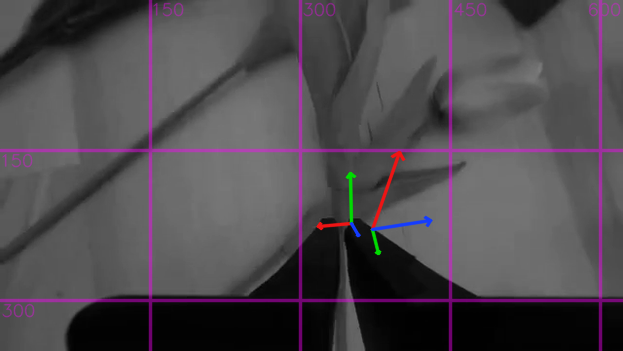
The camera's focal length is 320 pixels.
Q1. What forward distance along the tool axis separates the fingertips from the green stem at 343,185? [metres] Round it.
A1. The remaining forward travel before the fingers are even with the green stem at 343,185 is 0.05 metres.

